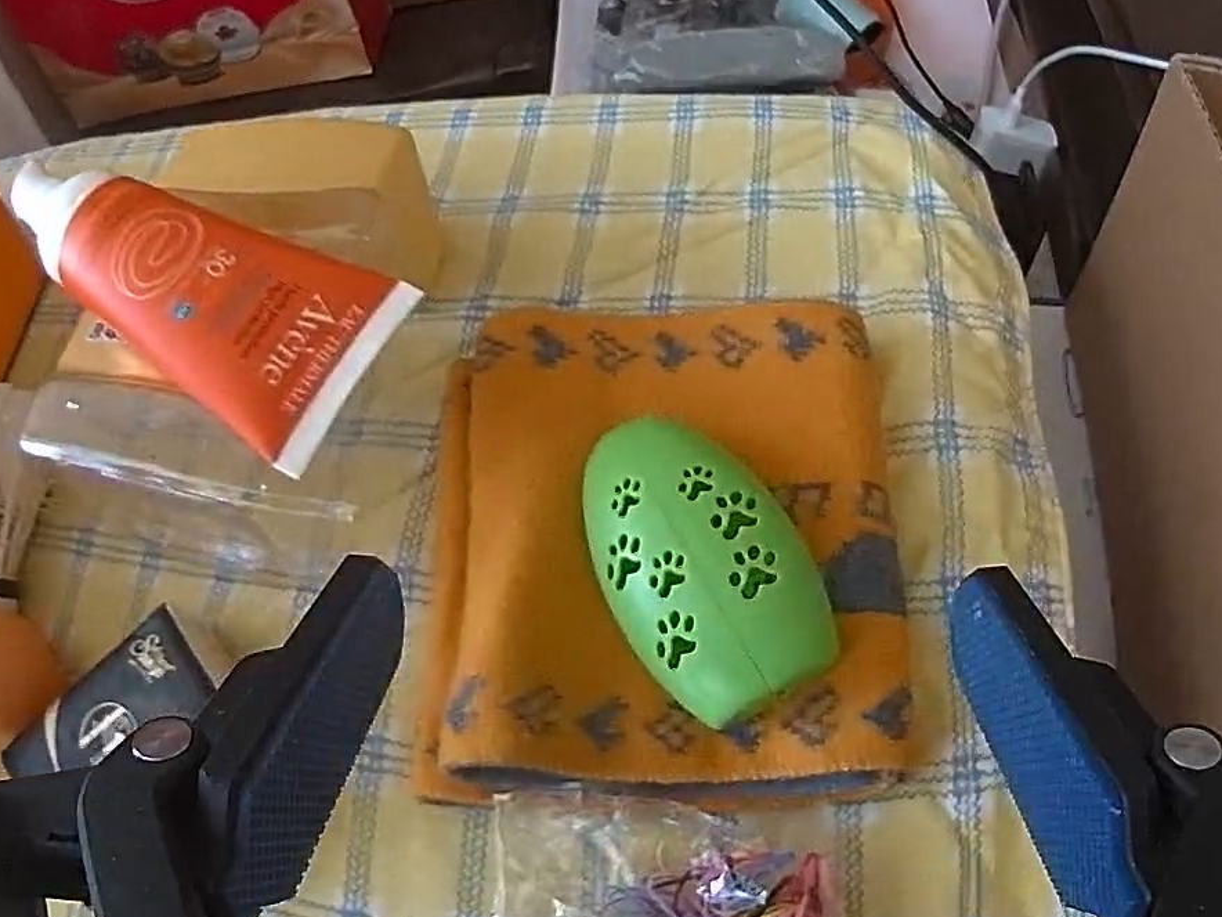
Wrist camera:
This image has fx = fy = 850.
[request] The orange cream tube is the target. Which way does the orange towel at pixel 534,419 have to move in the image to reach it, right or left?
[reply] left
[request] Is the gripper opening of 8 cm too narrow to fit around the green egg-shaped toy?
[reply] nope
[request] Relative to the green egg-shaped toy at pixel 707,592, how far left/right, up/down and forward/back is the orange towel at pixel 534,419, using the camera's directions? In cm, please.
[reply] left 4.3 cm, then up 3.1 cm, then forward 4.7 cm
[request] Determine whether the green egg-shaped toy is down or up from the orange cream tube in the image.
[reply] down
